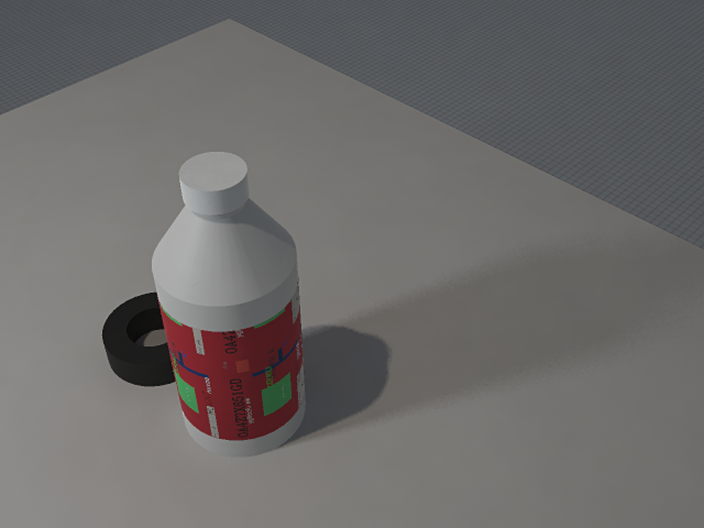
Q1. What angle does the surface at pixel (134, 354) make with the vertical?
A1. 90 degrees

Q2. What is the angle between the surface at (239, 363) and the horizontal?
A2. 90 degrees

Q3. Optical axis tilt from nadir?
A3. 48 degrees

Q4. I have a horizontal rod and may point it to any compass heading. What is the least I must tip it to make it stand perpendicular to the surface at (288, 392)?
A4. 0 degrees

